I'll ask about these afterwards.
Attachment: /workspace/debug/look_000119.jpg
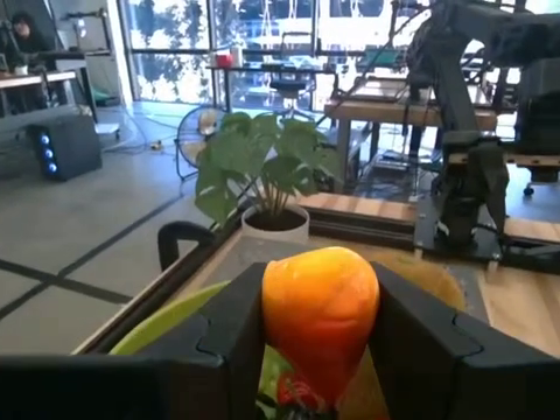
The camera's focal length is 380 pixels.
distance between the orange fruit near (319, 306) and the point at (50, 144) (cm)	355
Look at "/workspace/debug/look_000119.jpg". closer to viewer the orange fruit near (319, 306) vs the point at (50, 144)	orange fruit near (319, 306)
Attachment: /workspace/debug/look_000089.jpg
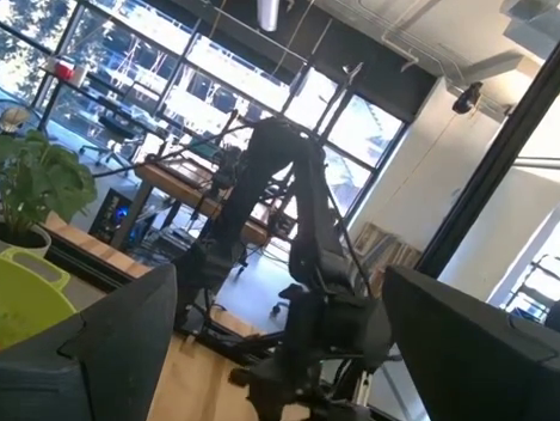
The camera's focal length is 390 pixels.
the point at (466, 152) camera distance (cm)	391
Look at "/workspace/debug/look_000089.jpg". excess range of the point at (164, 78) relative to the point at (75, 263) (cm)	313
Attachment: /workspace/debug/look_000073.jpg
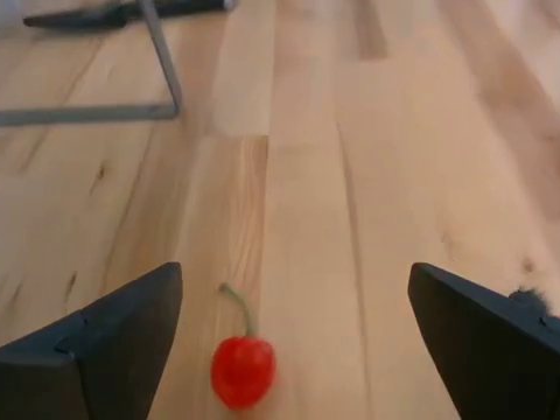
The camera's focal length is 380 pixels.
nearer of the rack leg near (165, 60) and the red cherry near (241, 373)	red cherry
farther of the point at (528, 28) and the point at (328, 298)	point at (528, 28)
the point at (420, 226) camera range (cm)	19
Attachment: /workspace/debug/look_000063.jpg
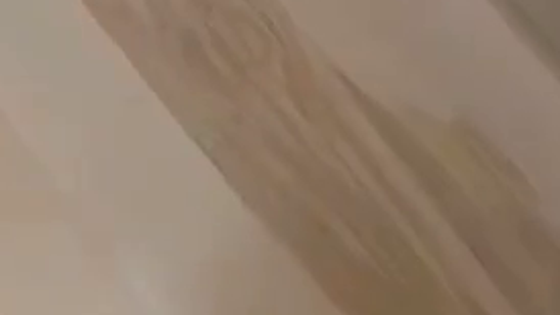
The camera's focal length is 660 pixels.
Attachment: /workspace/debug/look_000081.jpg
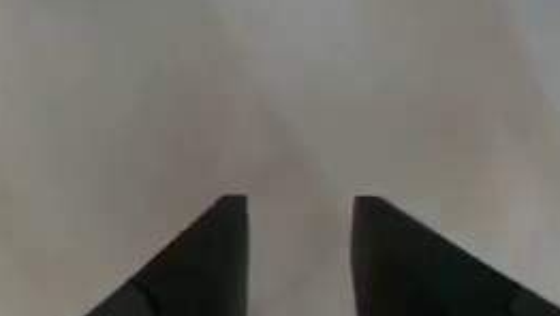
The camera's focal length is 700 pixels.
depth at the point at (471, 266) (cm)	8
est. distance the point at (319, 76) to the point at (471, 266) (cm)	5
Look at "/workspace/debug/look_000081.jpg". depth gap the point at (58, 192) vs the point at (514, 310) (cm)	4
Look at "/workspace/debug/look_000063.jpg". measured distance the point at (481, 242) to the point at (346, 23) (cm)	7
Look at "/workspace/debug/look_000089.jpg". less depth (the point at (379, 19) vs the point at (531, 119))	point at (531, 119)
